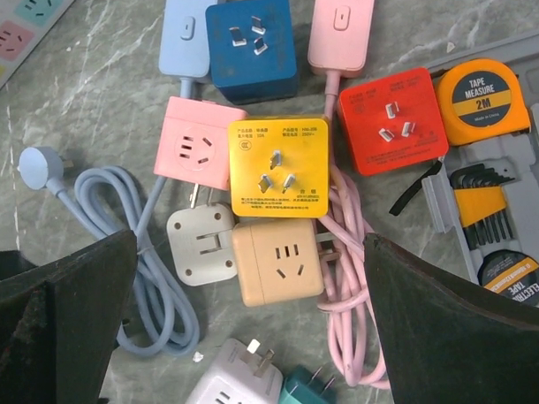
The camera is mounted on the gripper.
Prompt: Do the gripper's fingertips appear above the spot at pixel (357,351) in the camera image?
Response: yes

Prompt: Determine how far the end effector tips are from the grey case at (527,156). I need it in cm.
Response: roughly 24.1cm

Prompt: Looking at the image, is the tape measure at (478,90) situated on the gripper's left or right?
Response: right

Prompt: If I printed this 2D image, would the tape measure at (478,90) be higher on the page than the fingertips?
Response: yes

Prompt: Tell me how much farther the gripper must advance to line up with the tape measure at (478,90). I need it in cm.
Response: roughly 14.9cm

